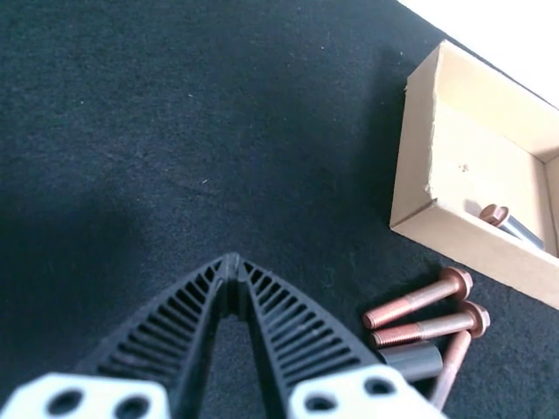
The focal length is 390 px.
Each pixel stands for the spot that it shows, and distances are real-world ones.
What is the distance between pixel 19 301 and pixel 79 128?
0.09m

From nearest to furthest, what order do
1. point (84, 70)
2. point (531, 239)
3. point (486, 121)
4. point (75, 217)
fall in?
point (75, 217) < point (84, 70) < point (531, 239) < point (486, 121)

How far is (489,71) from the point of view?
30.2cm

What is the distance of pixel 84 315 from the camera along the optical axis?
15.9 cm

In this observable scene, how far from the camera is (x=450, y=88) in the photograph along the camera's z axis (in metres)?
0.32

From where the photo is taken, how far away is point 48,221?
170 millimetres

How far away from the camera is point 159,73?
227mm

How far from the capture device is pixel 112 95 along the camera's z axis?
209 millimetres

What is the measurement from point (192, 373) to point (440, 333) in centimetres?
16.3

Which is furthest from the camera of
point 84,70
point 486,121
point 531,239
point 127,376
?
point 486,121

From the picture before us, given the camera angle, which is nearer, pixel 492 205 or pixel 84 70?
pixel 84 70

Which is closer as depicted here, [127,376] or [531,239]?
[127,376]

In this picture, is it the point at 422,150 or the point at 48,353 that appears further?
the point at 422,150

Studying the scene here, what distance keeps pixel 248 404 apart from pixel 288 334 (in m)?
0.09

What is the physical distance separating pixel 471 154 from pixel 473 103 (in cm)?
5.5

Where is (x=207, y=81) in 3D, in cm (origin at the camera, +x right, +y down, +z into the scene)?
(-4.4, -7.7, 23.8)

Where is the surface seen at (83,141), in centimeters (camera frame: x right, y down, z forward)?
(-9.5, -3.3, 19.2)

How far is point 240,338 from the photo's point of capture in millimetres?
177

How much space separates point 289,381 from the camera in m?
0.08

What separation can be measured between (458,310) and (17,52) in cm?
27.3

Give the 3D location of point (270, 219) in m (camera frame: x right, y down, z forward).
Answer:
(-0.005, 0.005, 0.210)

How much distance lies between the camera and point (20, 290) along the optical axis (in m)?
0.15

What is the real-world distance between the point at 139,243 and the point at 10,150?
0.07 m
